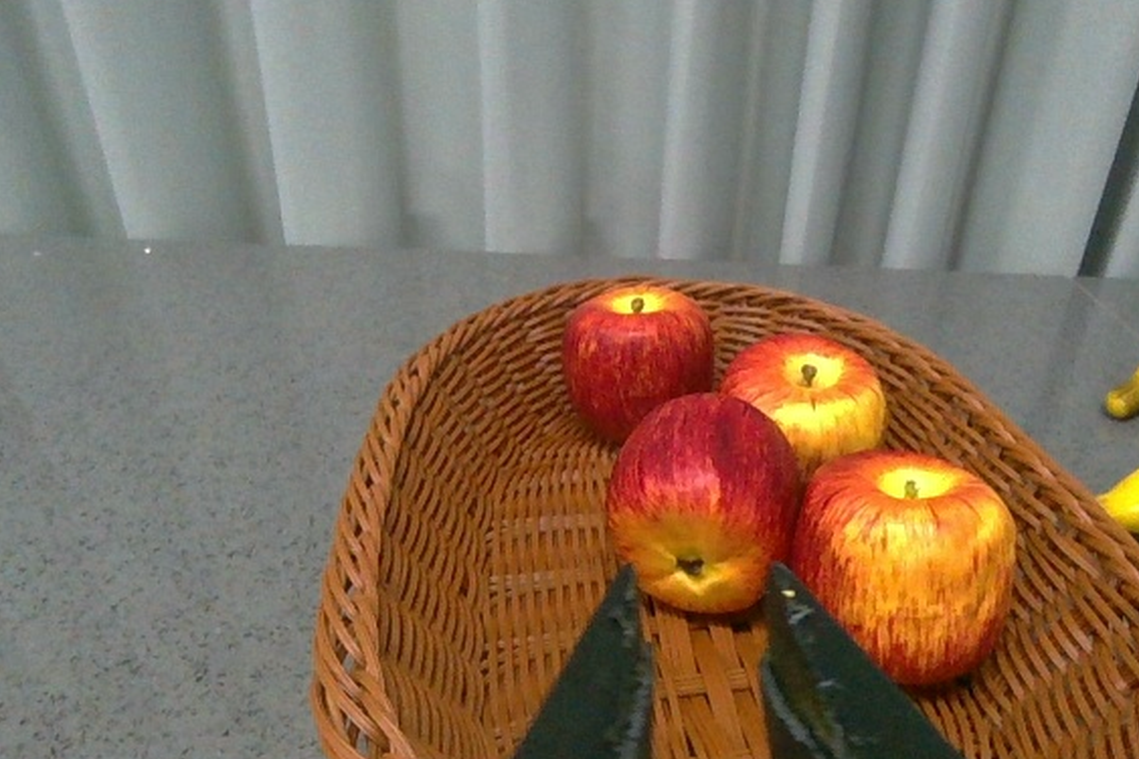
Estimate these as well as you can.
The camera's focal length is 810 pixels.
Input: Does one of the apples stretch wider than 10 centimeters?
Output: no
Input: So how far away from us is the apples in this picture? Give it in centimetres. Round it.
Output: around 26 centimeters
